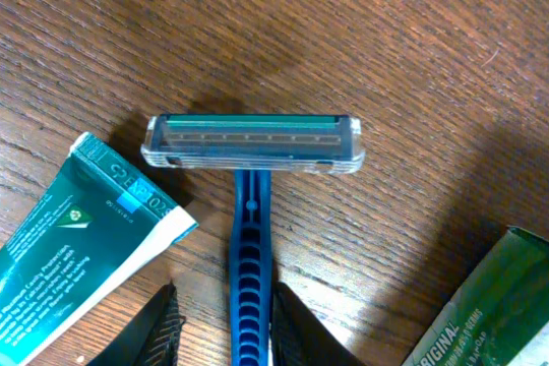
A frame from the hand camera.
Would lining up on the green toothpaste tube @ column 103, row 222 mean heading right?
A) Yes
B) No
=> B
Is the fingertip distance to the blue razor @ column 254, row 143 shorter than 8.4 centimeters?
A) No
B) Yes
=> B
